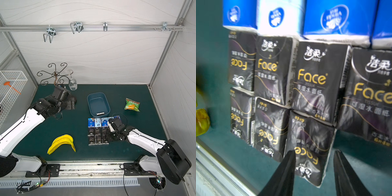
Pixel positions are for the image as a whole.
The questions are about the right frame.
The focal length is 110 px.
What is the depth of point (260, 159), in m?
0.168
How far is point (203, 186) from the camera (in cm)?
25.1
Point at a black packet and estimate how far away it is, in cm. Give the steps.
Pixel: (309, 136)
Endpoints: (299, 176), (314, 118)
Size in the image = √((314 - 299)² + (176 - 118)²) = 60 px
True size ≈ 6.1 cm
Depth = focal length · true size / size in the image = 110 · 6.1 / 60 = 11.2 cm
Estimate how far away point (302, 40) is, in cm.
9.6
